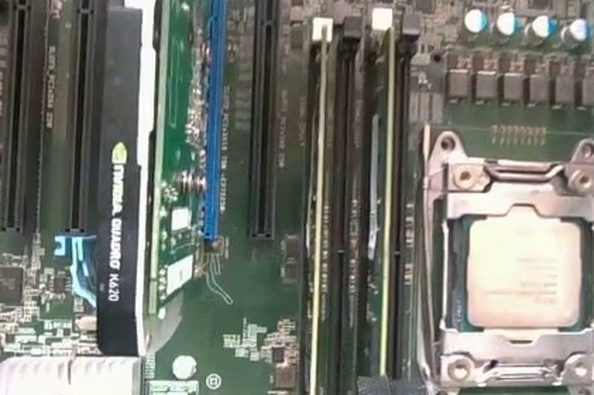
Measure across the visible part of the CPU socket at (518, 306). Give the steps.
Actual span ~ 8.3 cm
Endpoints: (516, 161), (520, 385)
Span in the image = sqrt((520 - 516)**2 + (385 - 161)**2) = 224 px
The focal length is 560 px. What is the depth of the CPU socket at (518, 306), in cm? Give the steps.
Distance from the camera = focal length * actual span / span in the image = 560 * 8.3 / 224 = 20.8 cm
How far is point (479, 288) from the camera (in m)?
0.203
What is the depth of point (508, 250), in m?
0.204
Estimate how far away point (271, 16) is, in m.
0.196
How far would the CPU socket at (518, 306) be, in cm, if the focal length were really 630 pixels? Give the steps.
Distance from the camera = focal length * actual span / span in the image = 630 * 8.3 / 224 = 23.3 cm
